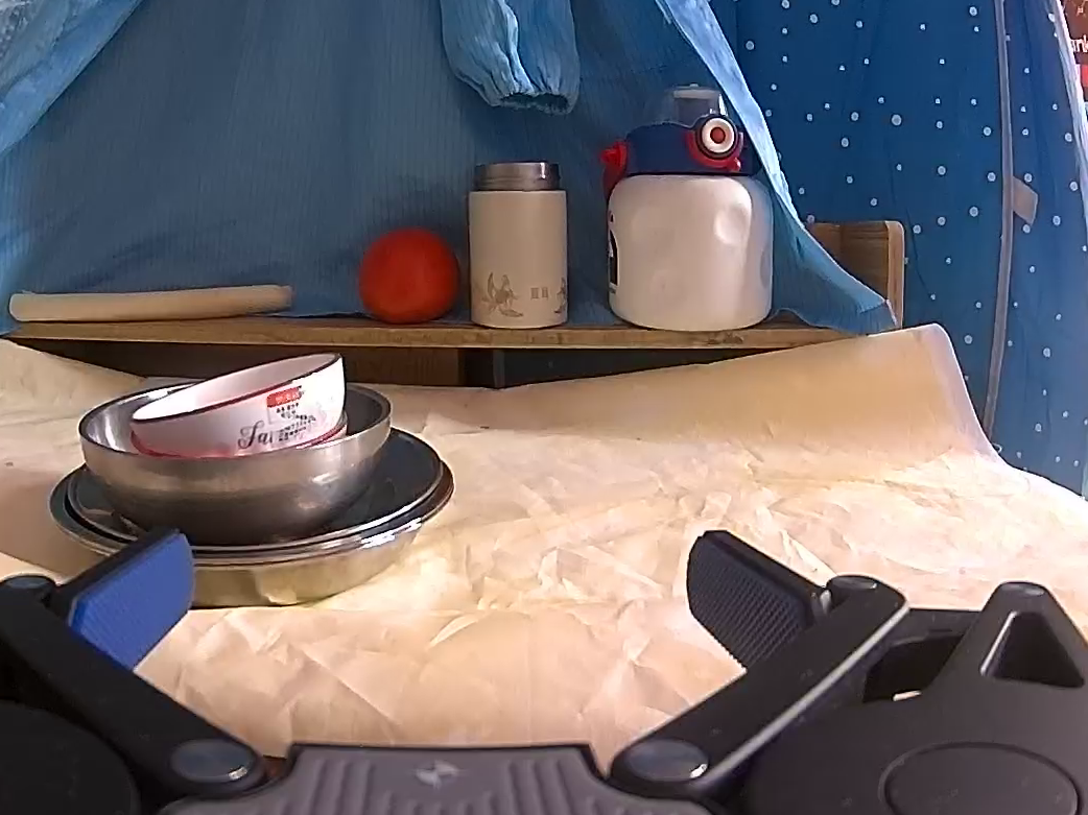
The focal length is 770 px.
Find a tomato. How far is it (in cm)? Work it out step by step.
Location: (409, 271)
Endpoints: (359, 276), (459, 276)
Size in the image = 459 − 359 = 100 px
True size ≈ 7.0 cm
Distance from the camera = focal length × true size ÷ size in the image = 770 × 7.0 ÷ 100 = 53.9 cm
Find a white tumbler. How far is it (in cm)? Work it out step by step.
Location: (520, 220)
Endpoints: (516, 162), (519, 329)
Size in the image = √((519 − 516)² + (329 − 162)²) = 167 px
True size ≈ 11.0 cm
Distance from the camera = focal length × true size ÷ size in the image = 770 × 11.0 ÷ 167 = 50.7 cm
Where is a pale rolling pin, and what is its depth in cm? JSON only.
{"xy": [178, 305], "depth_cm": 56.9}
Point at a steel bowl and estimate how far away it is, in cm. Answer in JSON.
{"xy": [223, 502], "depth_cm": 25.4}
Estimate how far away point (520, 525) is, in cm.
32.7
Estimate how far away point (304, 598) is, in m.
0.256
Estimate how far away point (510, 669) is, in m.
0.192
